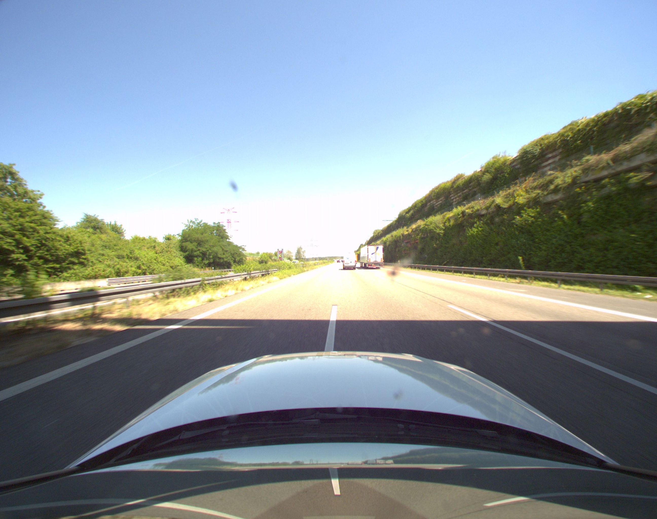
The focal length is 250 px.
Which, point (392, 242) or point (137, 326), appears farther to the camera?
point (392, 242)

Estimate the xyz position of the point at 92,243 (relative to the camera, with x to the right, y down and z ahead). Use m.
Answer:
(-32.66, -1.99, 33.40)

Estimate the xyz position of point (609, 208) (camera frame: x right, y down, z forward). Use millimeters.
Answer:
(14833, -2640, 13185)

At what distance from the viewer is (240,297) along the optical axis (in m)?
10.3

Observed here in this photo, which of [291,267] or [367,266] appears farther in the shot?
[367,266]

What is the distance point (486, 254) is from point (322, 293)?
19.4 metres

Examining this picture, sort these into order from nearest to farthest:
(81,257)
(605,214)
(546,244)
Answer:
(605,214) < (546,244) < (81,257)

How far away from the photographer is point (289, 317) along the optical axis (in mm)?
6503

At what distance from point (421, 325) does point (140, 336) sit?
5.99m

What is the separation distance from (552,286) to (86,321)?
18.2 meters

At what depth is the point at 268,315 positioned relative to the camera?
6908 millimetres

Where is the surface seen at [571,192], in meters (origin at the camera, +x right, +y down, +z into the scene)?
(15.25, -4.14, 15.72)

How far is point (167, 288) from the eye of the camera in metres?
9.51

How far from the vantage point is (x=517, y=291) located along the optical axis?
35.6ft

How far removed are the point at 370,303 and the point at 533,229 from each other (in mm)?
16637

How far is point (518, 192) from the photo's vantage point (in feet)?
67.9

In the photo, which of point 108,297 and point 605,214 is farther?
point 605,214

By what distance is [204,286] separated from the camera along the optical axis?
480 inches

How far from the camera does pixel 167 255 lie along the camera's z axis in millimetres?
41175

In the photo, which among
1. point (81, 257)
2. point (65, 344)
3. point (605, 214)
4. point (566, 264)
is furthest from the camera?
point (81, 257)

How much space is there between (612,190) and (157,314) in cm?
2179

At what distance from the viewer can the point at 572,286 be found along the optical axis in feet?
37.8

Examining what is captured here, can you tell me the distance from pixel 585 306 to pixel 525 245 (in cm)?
1278
